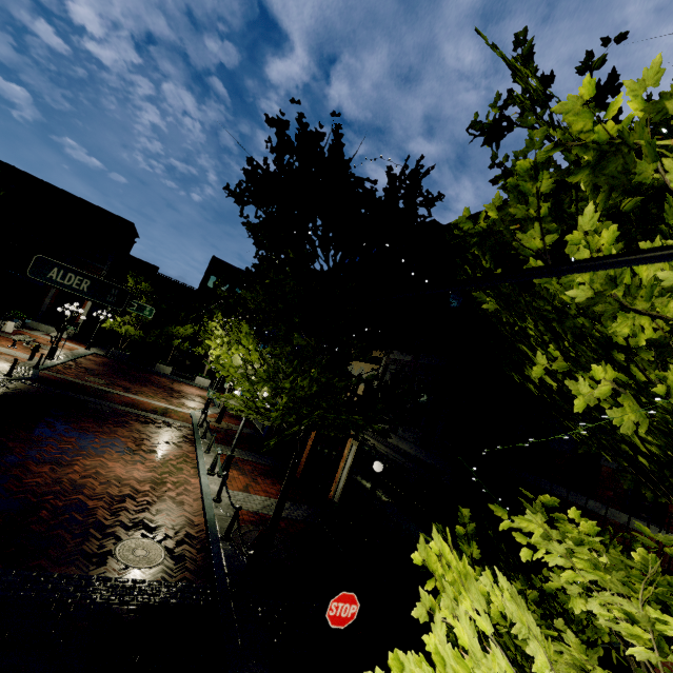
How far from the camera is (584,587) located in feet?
11.6

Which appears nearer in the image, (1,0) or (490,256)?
(490,256)

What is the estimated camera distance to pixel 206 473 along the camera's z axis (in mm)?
12006

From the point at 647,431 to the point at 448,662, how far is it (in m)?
1.59

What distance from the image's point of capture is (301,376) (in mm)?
7285

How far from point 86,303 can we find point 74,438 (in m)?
27.0

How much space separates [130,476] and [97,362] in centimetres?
1912

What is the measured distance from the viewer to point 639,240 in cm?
203

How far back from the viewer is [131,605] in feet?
18.8

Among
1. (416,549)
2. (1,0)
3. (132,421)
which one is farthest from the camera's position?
(1,0)

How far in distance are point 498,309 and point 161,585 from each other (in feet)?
25.4

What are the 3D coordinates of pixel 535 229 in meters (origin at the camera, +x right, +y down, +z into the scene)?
(1.37, -0.74, 2.33)

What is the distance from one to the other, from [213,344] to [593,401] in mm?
20179

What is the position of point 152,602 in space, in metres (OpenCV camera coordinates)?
(-3.24, 4.68, 5.93)

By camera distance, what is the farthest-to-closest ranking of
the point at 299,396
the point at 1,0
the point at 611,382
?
the point at 1,0, the point at 299,396, the point at 611,382

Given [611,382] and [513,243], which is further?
[513,243]

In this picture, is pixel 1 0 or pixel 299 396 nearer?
pixel 299 396

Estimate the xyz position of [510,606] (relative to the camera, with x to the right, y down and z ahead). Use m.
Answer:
(0.93, 1.44, 1.80)

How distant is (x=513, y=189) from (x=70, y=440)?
13771 mm

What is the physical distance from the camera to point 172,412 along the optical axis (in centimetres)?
1906

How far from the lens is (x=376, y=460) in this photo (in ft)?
37.4

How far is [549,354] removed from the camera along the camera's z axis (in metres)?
2.32

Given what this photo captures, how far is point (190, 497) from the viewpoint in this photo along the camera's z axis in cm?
1017
